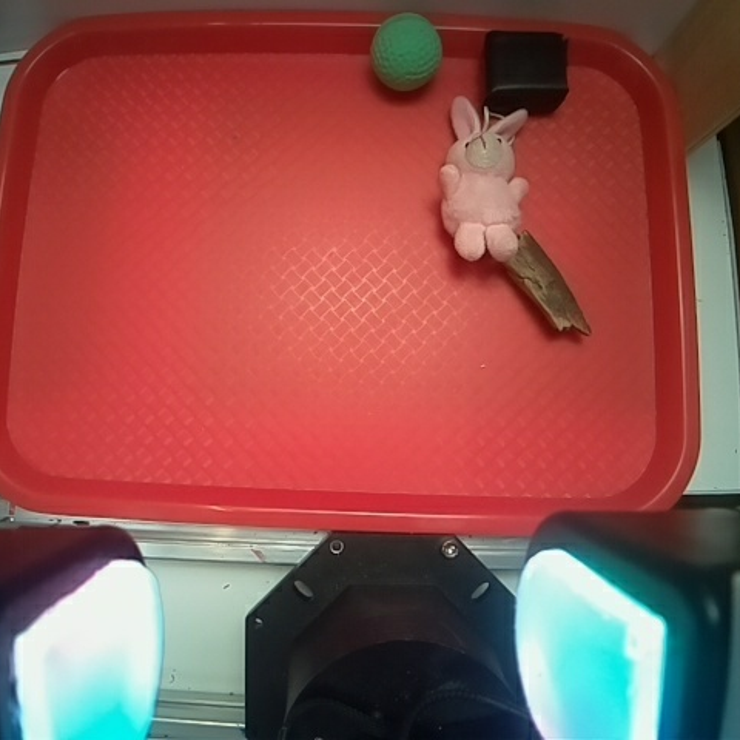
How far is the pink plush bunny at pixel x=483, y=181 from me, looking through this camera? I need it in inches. Roughly 10.4 in.
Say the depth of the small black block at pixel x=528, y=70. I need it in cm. Roughly 28.0 cm from the viewpoint.
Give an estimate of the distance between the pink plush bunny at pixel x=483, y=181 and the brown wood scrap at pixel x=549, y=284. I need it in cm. Looks like 6.6 cm.
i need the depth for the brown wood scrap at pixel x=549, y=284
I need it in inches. Close to 10.7 in.
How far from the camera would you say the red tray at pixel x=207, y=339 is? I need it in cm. Roughly 29.3 cm from the viewpoint.
